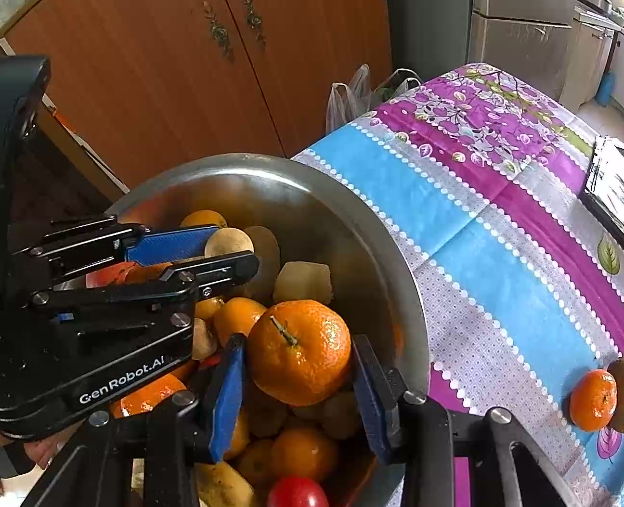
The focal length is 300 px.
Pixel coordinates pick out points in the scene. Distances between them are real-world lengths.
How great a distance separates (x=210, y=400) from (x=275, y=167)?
0.516ft

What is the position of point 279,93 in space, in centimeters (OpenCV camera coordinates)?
(-7.6, -39.8, 65.4)

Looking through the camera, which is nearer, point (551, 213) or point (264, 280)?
point (264, 280)

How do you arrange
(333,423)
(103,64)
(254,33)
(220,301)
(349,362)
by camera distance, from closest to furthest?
1. (349,362)
2. (333,423)
3. (220,301)
4. (103,64)
5. (254,33)

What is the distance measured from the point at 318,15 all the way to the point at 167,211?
2.017 ft

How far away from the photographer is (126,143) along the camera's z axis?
54.2 centimetres

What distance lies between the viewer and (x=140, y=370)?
0.074 meters

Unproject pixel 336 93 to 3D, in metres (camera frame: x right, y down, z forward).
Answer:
(0.056, -0.343, 0.568)

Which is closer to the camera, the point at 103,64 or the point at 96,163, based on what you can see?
the point at 103,64

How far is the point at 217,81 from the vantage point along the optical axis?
21.77 inches

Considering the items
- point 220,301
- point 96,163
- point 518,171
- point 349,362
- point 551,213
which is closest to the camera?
point 349,362

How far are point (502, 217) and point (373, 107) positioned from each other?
0.623 metres

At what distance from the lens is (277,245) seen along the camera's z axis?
0.675 feet

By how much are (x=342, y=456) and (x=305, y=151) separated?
280 millimetres

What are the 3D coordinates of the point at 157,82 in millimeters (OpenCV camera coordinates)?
(-316, -362, 481)

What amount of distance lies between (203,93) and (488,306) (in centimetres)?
65.5

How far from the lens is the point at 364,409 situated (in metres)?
0.085

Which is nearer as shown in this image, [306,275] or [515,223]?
[306,275]

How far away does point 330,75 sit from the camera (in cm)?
67.4

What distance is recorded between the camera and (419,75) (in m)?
0.751

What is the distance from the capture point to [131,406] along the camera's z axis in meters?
0.121

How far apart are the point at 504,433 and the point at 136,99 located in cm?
70.6

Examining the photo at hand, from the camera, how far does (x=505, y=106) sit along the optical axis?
30.7 centimetres
